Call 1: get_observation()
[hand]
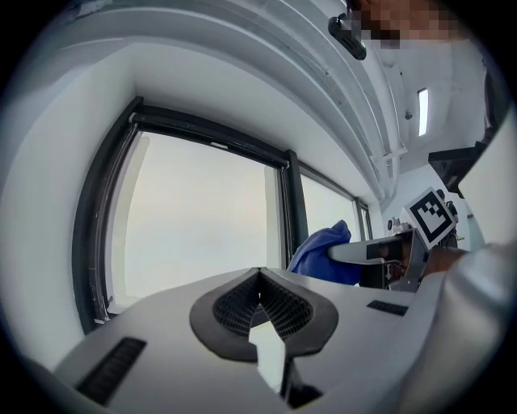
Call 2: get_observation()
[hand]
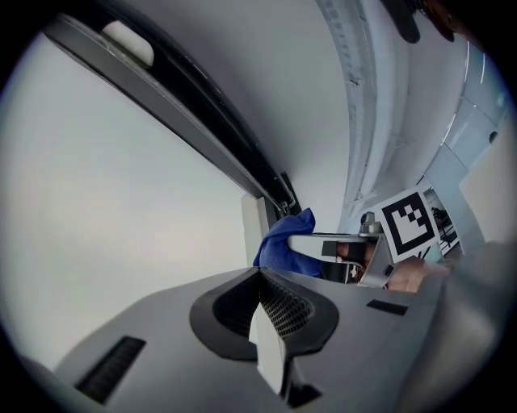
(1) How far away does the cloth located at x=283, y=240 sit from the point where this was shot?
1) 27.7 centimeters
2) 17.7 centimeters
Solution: 2)
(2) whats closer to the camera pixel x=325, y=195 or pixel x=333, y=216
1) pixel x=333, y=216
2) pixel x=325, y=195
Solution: 2)
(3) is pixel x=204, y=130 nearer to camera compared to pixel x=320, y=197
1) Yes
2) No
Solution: 1)
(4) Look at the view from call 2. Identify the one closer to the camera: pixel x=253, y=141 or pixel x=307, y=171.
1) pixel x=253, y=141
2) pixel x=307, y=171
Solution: 1)
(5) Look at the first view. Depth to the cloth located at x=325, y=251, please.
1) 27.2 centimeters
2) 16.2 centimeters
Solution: 2)
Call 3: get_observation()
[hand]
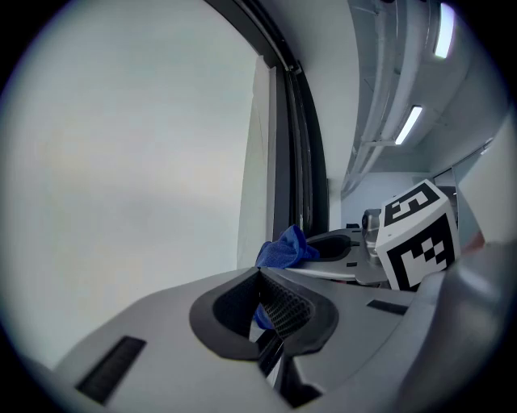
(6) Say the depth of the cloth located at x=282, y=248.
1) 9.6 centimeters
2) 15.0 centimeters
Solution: 2)
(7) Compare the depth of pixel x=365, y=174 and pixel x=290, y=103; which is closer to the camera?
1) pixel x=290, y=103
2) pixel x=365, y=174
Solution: 1)
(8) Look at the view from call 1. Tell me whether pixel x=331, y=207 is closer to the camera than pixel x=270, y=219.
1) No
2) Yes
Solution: 1)
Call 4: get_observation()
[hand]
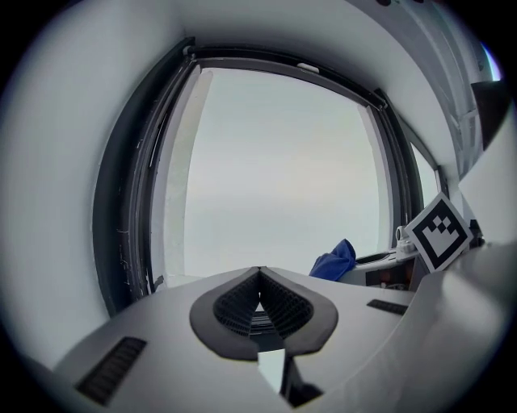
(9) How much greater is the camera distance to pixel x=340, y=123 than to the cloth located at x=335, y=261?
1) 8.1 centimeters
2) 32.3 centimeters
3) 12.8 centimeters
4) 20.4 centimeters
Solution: 4)
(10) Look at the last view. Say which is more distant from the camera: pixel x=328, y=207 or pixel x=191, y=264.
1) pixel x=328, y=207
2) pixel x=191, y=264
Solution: 1)
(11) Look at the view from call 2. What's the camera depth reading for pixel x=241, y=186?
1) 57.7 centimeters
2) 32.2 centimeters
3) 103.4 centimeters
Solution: 2)
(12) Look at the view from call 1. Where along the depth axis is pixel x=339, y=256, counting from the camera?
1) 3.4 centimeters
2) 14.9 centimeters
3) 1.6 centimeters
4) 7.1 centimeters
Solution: 2)
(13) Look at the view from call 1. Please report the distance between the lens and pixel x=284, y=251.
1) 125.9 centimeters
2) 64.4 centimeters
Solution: 2)
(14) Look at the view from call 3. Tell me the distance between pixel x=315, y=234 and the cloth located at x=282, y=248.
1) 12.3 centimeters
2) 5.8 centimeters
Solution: 1)
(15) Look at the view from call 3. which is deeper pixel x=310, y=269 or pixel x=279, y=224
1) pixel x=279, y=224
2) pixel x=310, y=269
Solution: 1)
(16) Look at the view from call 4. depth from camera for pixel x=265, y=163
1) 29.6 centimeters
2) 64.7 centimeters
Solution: 1)
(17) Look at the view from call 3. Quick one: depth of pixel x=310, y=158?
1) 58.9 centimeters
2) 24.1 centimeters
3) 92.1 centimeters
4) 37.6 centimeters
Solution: 2)
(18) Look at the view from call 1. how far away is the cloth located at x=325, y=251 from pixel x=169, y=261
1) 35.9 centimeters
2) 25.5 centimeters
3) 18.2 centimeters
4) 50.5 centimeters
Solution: 4)
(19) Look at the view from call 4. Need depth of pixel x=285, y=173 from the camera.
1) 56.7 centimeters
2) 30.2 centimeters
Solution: 2)
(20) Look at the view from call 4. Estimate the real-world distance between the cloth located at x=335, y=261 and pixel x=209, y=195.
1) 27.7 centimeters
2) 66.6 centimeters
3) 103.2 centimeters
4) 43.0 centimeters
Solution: 1)
